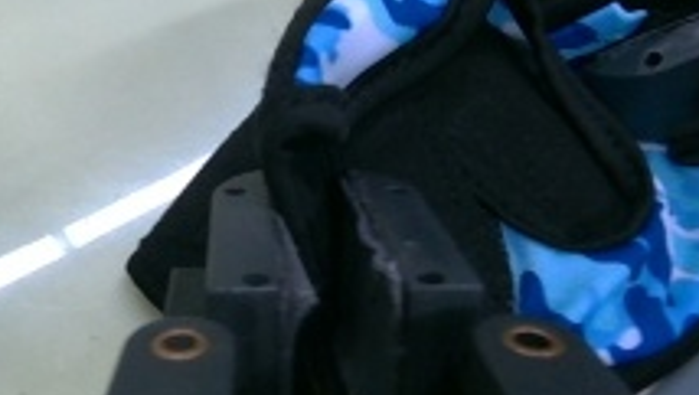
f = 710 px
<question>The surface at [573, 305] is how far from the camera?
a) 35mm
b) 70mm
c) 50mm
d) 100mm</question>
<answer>d</answer>
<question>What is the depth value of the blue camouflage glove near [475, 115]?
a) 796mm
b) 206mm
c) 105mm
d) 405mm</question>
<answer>c</answer>
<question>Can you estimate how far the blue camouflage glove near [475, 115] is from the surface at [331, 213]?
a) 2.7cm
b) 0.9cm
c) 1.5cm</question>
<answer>a</answer>
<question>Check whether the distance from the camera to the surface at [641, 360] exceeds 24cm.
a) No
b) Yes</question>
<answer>a</answer>
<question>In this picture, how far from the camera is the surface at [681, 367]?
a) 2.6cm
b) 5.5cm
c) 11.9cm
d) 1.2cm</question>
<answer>c</answer>
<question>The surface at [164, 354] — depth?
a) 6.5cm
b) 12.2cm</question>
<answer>a</answer>
